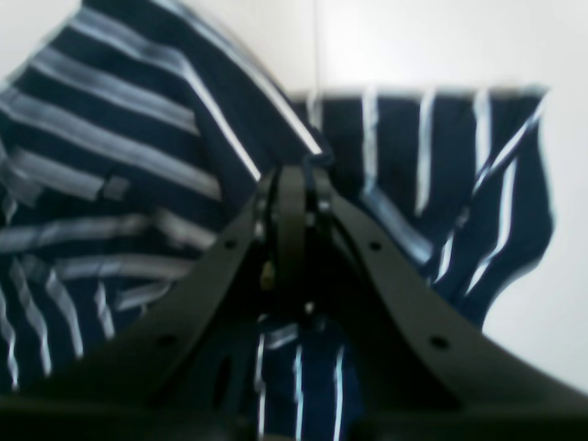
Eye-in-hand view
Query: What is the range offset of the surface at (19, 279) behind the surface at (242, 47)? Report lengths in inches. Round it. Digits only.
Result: 2
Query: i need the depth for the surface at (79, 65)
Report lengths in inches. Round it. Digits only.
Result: 7
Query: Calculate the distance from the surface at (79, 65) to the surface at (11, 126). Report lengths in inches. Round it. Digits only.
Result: 2
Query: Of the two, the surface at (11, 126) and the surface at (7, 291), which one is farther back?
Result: surface at (7, 291)
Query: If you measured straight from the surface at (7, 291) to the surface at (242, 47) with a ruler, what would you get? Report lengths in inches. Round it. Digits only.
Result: 8
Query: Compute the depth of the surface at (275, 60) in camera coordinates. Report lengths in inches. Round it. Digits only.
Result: 7
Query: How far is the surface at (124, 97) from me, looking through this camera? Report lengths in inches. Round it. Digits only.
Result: 7
